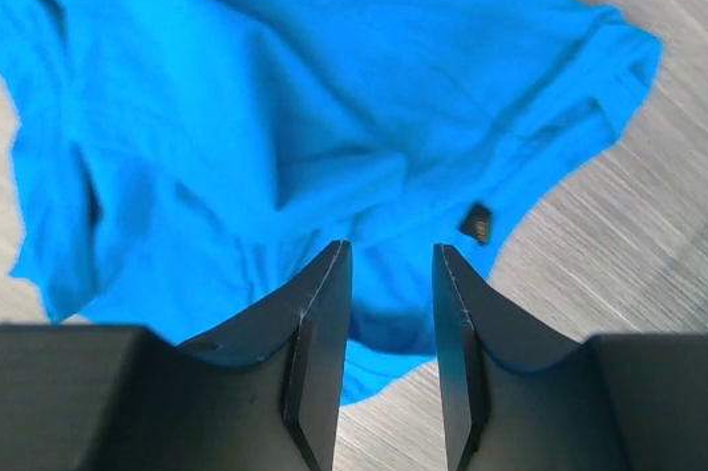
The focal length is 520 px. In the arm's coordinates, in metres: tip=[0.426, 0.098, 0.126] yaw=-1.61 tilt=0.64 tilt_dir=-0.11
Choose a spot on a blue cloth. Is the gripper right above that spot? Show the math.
Blue cloth: pixel (262, 67)
Spot straight below the gripper: (383, 196)
Offset right in the picture ≈ -0.047 m
Offset up in the picture ≈ 0.052 m
Picture right, in the arm's axes = (cos(yaw), sin(yaw)) = (cos(-1.61), sin(-1.61)) = (-0.039, -0.999)
Picture up, in the arm's axes = (-sin(yaw), cos(yaw)) = (0.999, -0.039)
Move = offset right × picture right + offset up × picture up = -0.047 × (-0.039, -0.999) + 0.052 × (0.999, -0.039) = (0.054, 0.045) m
Target = tip + move = (0.426, 0.098) + (0.054, 0.045) = (0.480, 0.143) m
Length of the move = √(0.054² + 0.045²) = 0.070 m
Lined up (within 0.02 m)? 0.070 ≥ 0.02, so no
